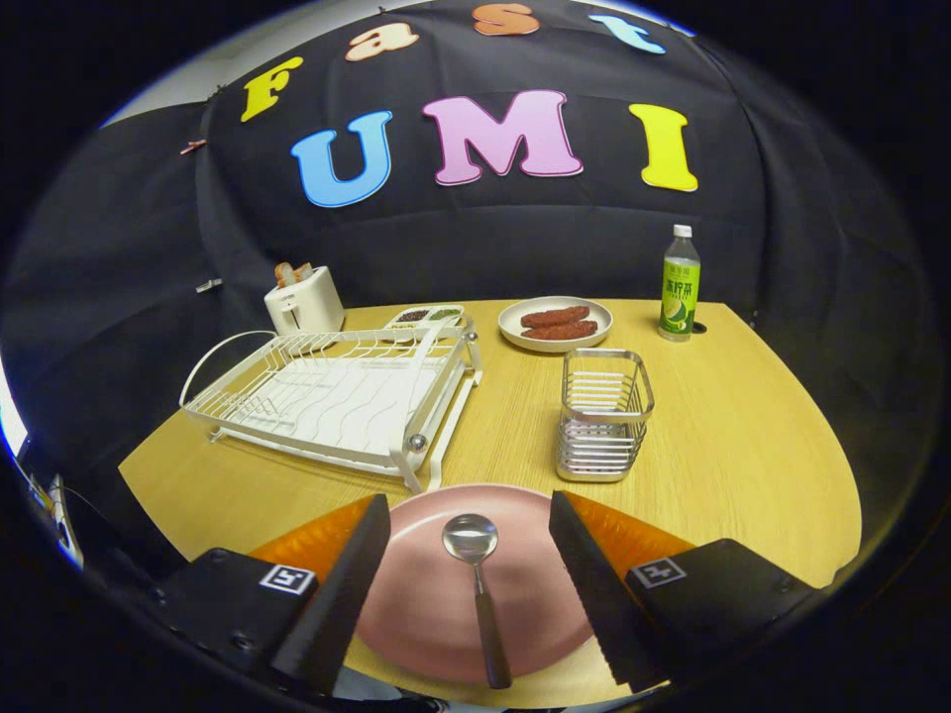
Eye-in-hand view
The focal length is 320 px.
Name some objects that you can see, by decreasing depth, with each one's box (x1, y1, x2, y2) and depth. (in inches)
- white toaster: [264, 266, 345, 336]; 22.4 in
- white plate: [498, 296, 613, 353]; 22.3 in
- sausage: [521, 320, 598, 341]; 19.6 in
- white dish rack: [179, 315, 482, 494]; 16.7 in
- green bottle: [659, 224, 700, 341]; 15.1 in
- metal wire basket: [557, 349, 654, 482]; 13.7 in

